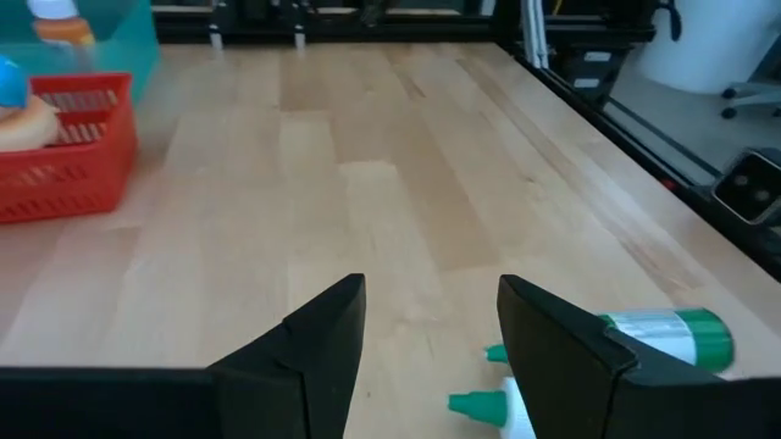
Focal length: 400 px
Given the gripper's current pointing direction, how far ahead of the fingertips is the red basket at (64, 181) in centimetres? Answer in JSON.
Answer: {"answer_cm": 14.1}
Is the target, the red basket, left or right of where the fingers are? Answer in JSON.
Answer: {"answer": "left"}
